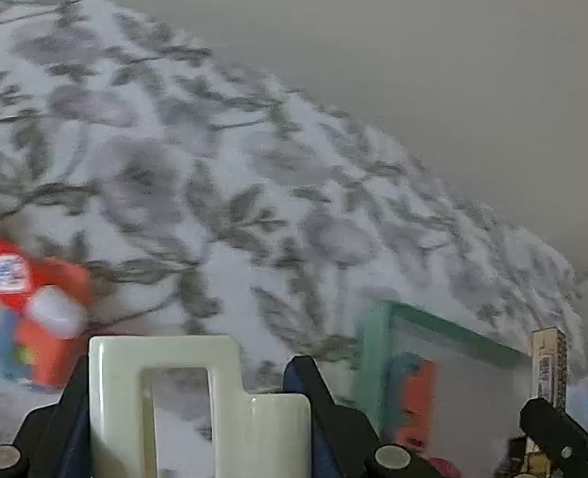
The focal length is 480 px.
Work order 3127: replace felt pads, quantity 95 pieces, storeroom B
Need to know the nearer one: the surface at (568,410) or the surface at (18,306).
=> the surface at (18,306)
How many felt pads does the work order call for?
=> It calls for 95 pieces.
Farther one, the point near (50,334) or the surface at (104,425)?
=> the point near (50,334)
Which is nearer to the camera, would you say: the point near (11,280) or the surface at (119,445)?
=> the surface at (119,445)
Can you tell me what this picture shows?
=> A gripper with pale fingers and dark arms is over a surface covered in a grey floral pattern, with a red and orange item on the left and a green-edged container holding small colourful things on the right.
what is distance of the surface at (538,63) to the camera
=> 426 mm
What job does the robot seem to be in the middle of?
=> It seems to be picking up or sorting small items on a table, though the photo alone doesn't make the exact task certain.
